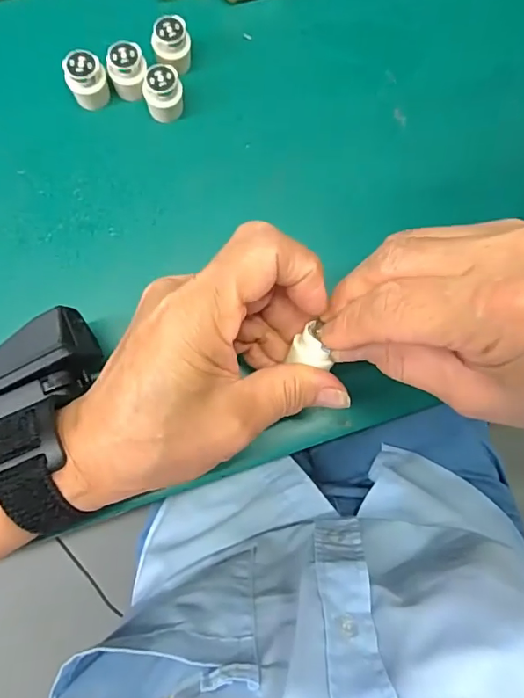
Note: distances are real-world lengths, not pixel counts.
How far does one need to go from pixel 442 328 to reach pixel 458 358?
2.3cm

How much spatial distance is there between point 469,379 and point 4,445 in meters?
0.176

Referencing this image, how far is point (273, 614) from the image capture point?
27.1cm

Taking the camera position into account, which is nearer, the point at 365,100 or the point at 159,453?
the point at 159,453

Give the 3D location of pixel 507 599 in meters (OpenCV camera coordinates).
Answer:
(0.122, 0.124, 0.252)

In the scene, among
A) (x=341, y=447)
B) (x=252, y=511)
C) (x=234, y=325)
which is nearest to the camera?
(x=234, y=325)

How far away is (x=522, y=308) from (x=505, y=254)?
2.3 cm

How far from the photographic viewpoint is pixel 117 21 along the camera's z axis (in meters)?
0.302

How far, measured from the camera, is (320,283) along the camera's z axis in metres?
0.199

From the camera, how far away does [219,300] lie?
7.10 inches

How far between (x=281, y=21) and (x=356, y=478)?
1.225 ft

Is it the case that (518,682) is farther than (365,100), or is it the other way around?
(365,100)

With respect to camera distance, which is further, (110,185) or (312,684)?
(110,185)

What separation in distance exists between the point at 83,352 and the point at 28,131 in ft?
0.489

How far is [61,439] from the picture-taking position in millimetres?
196

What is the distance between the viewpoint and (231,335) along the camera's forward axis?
18.6cm

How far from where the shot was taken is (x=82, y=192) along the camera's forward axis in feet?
0.946

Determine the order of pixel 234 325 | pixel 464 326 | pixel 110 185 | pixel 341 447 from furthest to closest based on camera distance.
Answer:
1. pixel 341 447
2. pixel 110 185
3. pixel 234 325
4. pixel 464 326

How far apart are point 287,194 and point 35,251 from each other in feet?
0.482

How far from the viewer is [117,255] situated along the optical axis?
0.944ft

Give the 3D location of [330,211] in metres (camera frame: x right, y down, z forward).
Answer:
(0.040, -0.081, 0.298)

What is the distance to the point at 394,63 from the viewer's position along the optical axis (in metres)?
0.314

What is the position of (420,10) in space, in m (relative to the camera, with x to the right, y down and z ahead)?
(0.100, -0.214, 0.319)
